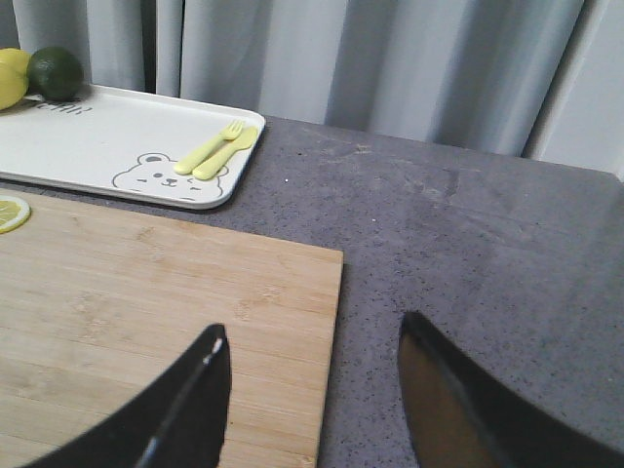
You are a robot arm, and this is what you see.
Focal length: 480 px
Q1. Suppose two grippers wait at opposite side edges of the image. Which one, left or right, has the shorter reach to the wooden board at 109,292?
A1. left

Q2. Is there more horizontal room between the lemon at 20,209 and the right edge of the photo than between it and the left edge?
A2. yes

